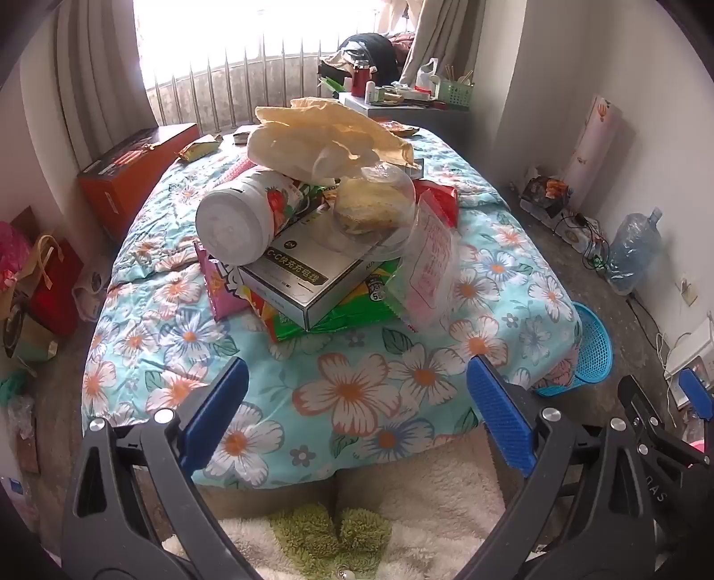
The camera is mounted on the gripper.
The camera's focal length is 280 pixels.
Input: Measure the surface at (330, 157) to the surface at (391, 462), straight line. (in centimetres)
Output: Around 27.2 cm.
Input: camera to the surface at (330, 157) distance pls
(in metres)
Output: Around 0.195 m.
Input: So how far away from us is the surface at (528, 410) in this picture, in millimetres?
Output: Around 68 mm.
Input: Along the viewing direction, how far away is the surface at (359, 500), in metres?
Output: Around 0.206 m.
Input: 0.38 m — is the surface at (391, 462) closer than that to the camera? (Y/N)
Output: Y.
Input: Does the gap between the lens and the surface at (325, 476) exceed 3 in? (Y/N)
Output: Y.
